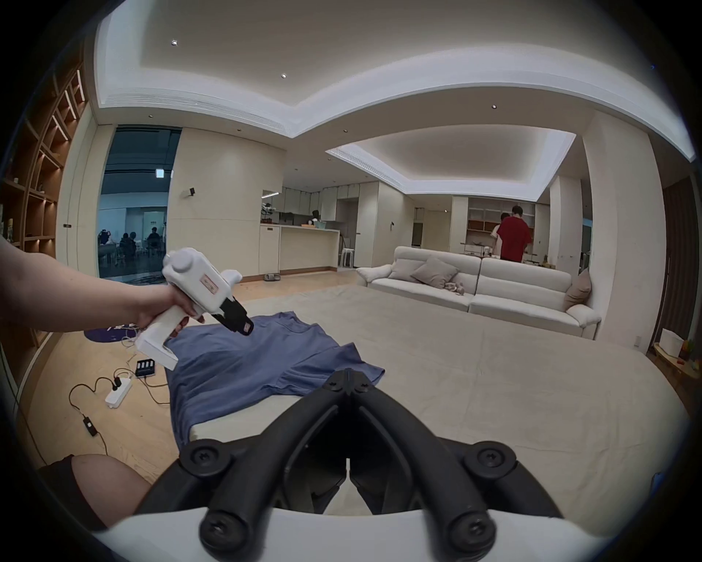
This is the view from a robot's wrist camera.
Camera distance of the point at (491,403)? 0.33 m.
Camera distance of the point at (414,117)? 1.90 m.
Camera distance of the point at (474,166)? 3.43 m.
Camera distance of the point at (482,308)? 1.61 m.
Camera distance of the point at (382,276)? 2.51 m.
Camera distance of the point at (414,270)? 2.37 m.
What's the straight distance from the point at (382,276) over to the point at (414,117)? 2.01 m.
